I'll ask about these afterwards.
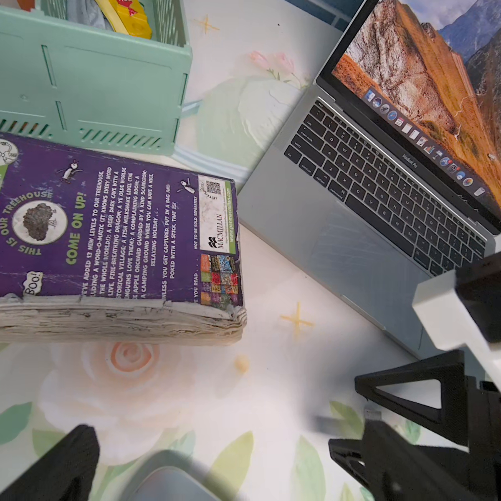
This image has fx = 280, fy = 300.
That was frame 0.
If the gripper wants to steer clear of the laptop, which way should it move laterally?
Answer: Left
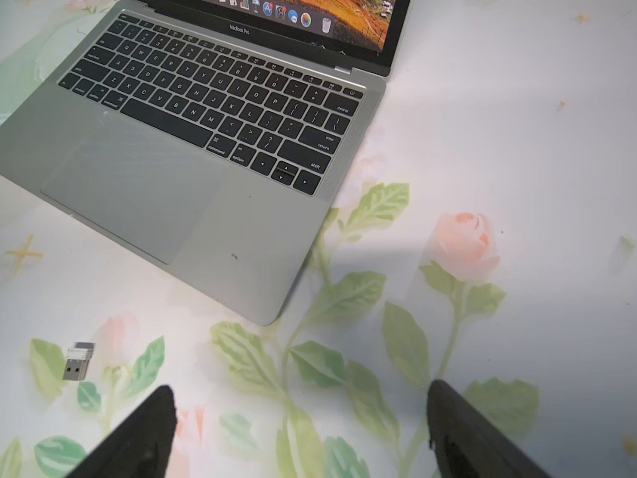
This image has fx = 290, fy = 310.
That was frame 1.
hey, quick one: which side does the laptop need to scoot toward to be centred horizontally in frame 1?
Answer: Right
